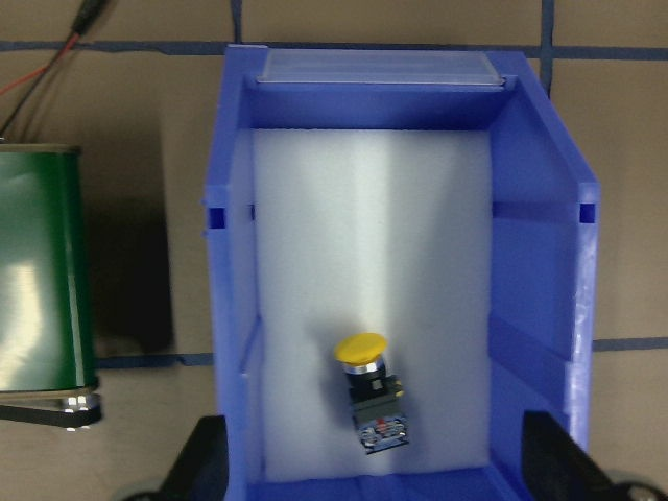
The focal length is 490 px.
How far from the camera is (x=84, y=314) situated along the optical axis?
0.31 m

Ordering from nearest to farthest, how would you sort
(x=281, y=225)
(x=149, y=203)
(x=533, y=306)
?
(x=533, y=306), (x=281, y=225), (x=149, y=203)

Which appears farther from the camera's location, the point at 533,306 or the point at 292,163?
the point at 292,163

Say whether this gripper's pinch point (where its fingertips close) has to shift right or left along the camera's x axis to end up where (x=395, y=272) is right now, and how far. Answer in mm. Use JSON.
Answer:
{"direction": "right", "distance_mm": 32}

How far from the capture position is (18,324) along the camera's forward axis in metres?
0.30

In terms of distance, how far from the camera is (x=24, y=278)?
11.90 inches

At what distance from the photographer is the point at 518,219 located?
1.048 ft

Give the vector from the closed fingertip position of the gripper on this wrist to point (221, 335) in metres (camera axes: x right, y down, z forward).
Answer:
(-0.069, -0.015, 0.085)

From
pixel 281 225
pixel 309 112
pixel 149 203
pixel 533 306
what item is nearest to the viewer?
pixel 533 306

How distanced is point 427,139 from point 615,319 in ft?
0.74

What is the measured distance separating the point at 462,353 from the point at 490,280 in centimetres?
5.9

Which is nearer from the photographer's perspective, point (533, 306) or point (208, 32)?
point (533, 306)

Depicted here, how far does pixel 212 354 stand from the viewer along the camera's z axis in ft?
1.27

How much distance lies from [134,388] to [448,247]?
269mm

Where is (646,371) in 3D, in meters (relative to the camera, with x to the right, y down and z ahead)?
(0.265, 0.103, 0.412)

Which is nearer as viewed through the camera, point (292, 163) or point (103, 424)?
point (292, 163)

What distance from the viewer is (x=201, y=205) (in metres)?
0.37

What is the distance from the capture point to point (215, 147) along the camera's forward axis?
256mm

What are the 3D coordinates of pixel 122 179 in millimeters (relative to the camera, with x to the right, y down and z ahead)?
(-161, -54, 367)

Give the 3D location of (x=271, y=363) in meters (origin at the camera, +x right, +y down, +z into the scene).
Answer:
(-0.047, 0.083, 0.357)

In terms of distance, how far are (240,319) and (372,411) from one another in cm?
12.8

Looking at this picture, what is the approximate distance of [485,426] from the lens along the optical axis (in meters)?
0.37

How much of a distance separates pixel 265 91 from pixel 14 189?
0.543ft

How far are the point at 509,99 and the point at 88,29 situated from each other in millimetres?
304

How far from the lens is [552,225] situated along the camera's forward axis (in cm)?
28.0

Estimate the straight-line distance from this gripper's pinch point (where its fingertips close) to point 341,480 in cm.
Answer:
24.0

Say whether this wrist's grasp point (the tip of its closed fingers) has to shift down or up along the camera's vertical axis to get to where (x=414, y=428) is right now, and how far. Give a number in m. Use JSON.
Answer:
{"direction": "down", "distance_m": 0.078}
